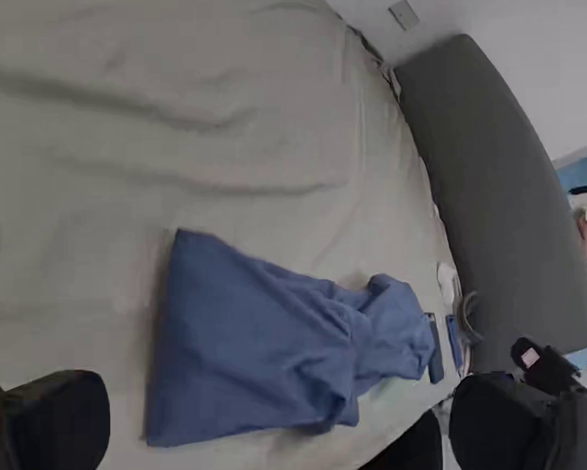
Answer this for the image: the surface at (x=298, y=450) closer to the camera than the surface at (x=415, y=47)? Yes
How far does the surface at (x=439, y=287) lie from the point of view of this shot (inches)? 32.2
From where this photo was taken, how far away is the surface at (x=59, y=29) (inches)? 6.7
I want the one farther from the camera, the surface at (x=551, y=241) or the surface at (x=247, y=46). surface at (x=551, y=241)
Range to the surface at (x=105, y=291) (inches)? 6.5
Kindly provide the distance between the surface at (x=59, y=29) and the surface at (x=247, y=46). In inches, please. 11.2
